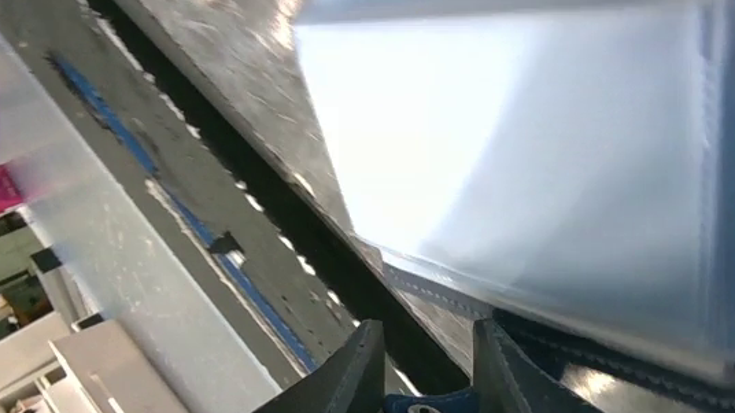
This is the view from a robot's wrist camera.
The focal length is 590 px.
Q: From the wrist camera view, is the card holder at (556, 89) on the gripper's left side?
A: no
